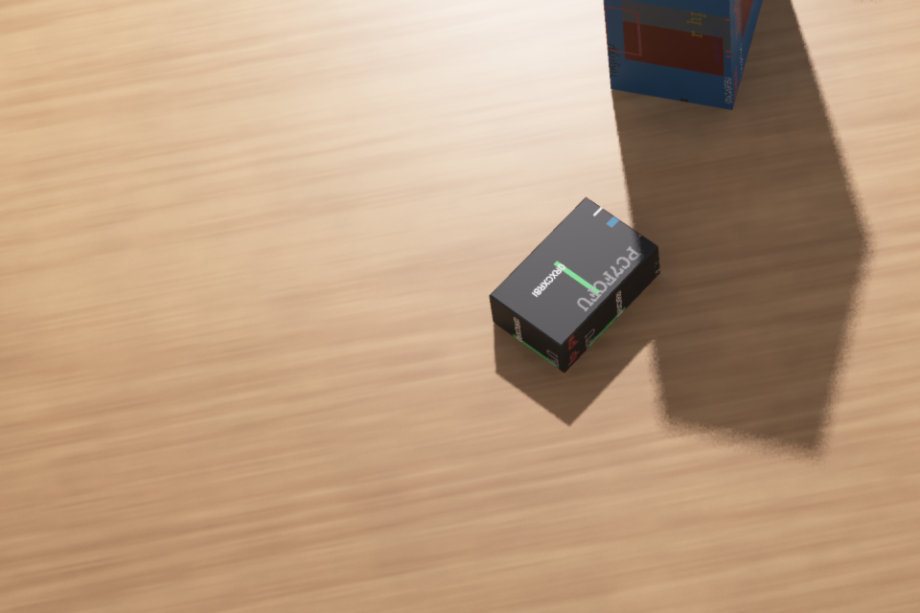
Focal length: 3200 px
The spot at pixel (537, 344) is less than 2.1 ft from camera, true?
No
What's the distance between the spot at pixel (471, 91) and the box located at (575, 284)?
0.5 ft
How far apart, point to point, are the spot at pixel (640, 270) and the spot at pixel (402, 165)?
0.5 ft
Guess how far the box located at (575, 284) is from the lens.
5.0 ft
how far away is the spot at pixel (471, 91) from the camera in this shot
5.4 ft
